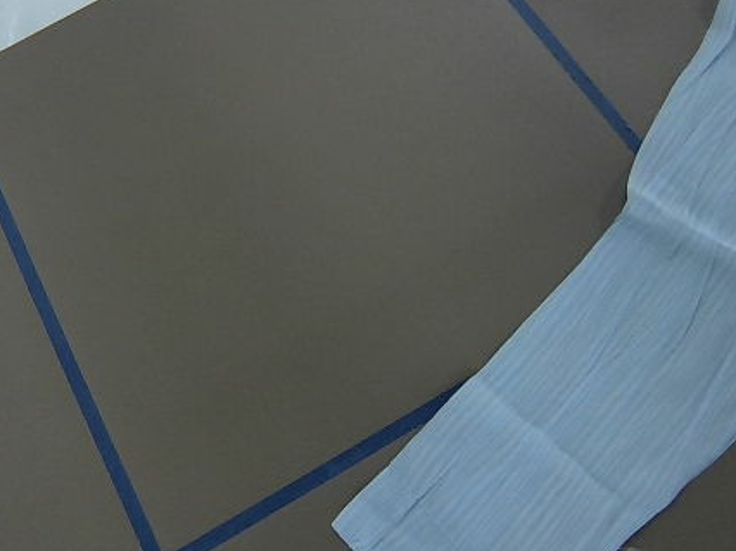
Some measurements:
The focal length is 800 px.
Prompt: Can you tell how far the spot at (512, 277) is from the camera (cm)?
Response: approx. 53.0 cm

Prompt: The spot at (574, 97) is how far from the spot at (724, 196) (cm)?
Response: approx. 11.7 cm

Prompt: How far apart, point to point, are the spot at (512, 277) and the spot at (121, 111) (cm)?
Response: approx. 30.5 cm

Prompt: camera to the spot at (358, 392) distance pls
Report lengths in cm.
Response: approx. 51.2 cm

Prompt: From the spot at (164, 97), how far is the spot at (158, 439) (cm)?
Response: approx. 24.8 cm

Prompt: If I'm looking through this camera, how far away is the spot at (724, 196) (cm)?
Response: approx. 54.0 cm

